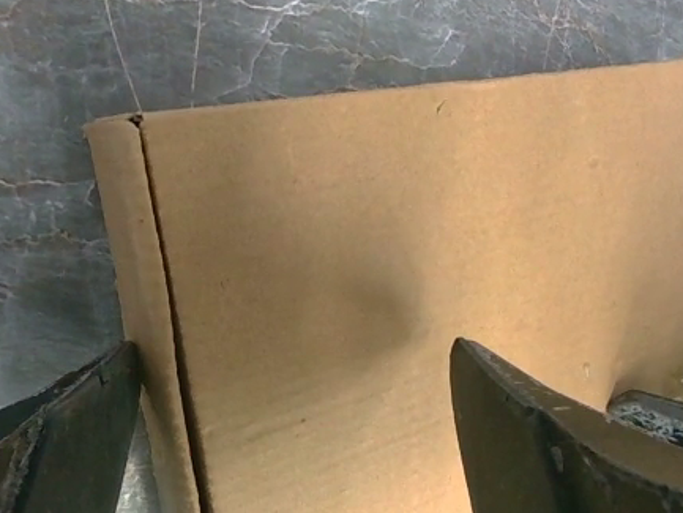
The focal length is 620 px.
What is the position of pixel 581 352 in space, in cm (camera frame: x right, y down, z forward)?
(7.5, 3.0, 19.7)

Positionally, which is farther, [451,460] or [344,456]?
[451,460]

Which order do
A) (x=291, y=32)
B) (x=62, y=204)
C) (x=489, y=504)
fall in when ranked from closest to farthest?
(x=489, y=504) → (x=62, y=204) → (x=291, y=32)

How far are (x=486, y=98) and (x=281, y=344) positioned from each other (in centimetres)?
8.1

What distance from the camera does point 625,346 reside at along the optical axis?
0.21 m

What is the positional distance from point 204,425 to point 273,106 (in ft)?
0.23

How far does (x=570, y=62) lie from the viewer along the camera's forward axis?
22.1 cm

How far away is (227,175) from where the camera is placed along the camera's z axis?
0.13 metres

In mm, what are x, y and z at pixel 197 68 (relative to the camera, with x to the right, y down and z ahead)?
(-36, -46, 152)

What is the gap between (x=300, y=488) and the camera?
0.485 ft

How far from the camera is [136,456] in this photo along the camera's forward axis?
159mm

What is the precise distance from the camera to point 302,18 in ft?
0.54

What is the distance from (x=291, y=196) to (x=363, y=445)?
0.219 ft

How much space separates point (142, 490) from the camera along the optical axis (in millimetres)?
162

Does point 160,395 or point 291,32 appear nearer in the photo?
point 160,395

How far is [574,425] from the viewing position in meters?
0.10

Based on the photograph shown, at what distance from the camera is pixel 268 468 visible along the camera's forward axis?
14.2cm

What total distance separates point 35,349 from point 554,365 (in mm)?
146

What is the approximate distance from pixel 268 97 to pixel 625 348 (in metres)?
0.14

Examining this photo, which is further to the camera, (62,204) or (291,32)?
(291,32)

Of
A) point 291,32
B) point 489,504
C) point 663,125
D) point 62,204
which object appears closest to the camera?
point 489,504

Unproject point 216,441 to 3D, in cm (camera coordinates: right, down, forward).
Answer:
(-2.8, 4.1, 13.4)

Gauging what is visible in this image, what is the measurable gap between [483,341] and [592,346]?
0.05 m
